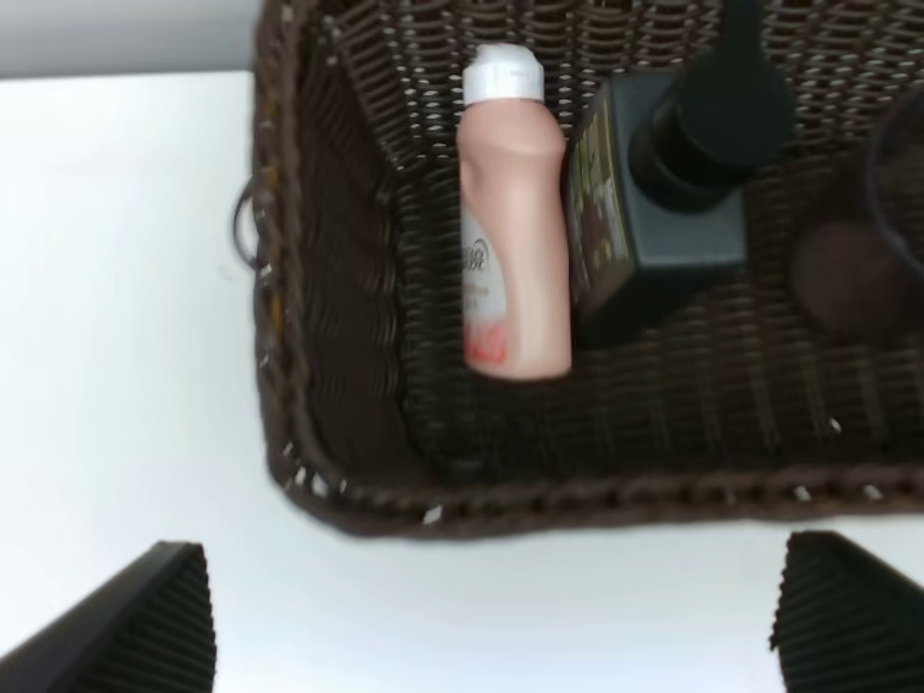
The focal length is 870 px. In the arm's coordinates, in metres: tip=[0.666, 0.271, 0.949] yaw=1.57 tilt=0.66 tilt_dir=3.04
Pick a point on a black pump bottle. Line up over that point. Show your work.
Black pump bottle: at (664, 175)
Where the gripper would land: (434, 575)
Gap right in the picture ≈ 0.054 m
Gap up in the picture ≈ 0.099 m
Picture right, in the arm's axes = (cos(yaw), sin(yaw)) = (cos(1.57), sin(1.57)) = (0.001, 1.000)
Picture up, in the arm's axes = (-sin(yaw), cos(yaw)) = (-1.000, 0.001)
Move = gap right × picture right + gap up × picture up = 0.054 × (0.001, 1.000) + 0.099 × (-1.000, 0.001) = (-0.099, 0.054) m
New position = tip + move = (0.666, 0.271) + (-0.099, 0.054) = (0.567, 0.325) m
Distance to move = √((-0.099)² + 0.054²) = 0.113 m
Already lined up (within 0.02 m)? 0.113 ≥ 0.02, so no
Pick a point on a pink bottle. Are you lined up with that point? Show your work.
Pink bottle: at (511, 217)
Where the gripper would land: (434, 575)
Gap right in the picture ≈ 0.021 m
Gap up in the picture ≈ 0.110 m
Picture right, in the arm's axes = (cos(yaw), sin(yaw)) = (cos(1.57), sin(1.57)) = (0.001, 1.000)
Picture up, in the arm's axes = (-sin(yaw), cos(yaw)) = (-1.000, 0.001)
Move = gap right × picture right + gap up × picture up = 0.021 × (0.001, 1.000) + 0.110 × (-1.000, 0.001) = (-0.110, 0.021) m
New position = tip + move = (0.666, 0.271) + (-0.110, 0.021) = (0.556, 0.292) m
Distance to move = √((-0.110)² + 0.021²) = 0.112 m
Lined up (within 0.02 m)? 0.112 ≥ 0.02, so no
